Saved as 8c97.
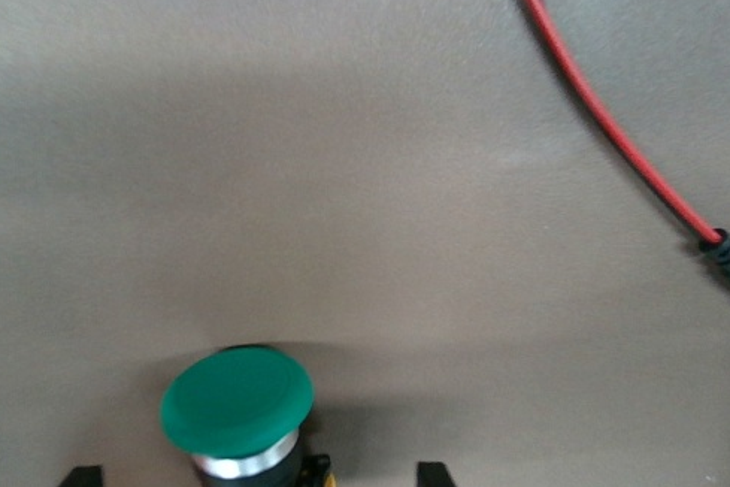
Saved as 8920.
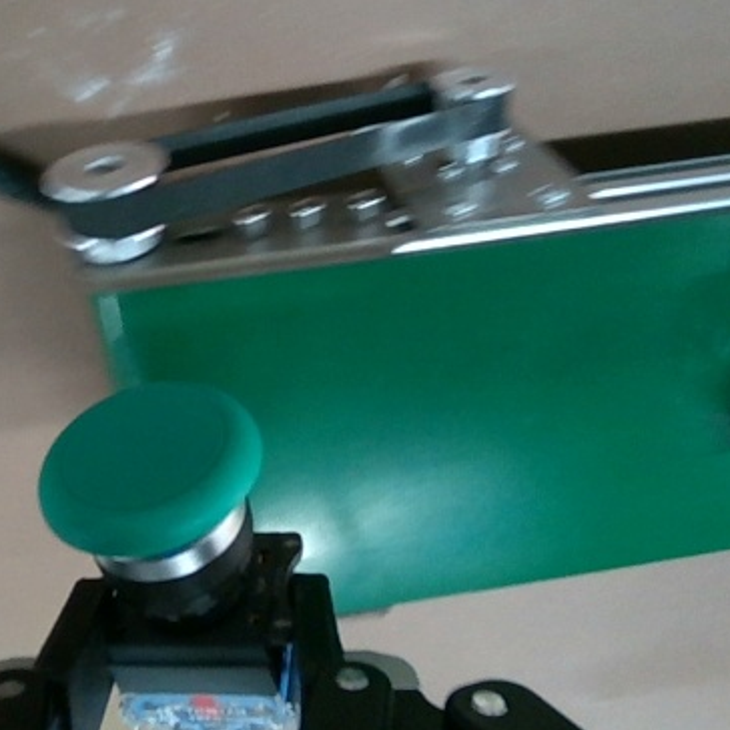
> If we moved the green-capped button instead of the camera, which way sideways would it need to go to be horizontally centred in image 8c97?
right
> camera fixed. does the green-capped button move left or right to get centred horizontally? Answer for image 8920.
right
